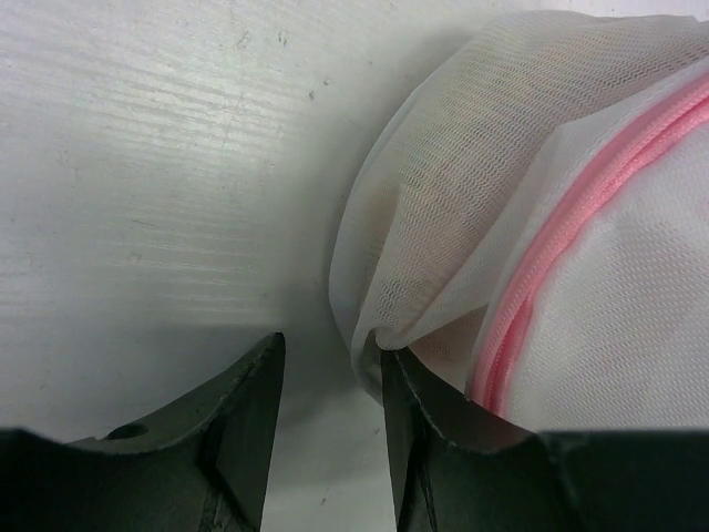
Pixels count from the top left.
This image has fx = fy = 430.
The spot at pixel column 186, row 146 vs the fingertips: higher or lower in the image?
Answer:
Higher.
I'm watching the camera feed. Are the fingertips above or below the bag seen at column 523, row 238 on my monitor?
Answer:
Below.
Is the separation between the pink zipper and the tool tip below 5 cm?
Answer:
No.
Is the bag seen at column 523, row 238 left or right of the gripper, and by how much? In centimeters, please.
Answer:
right by 4.2
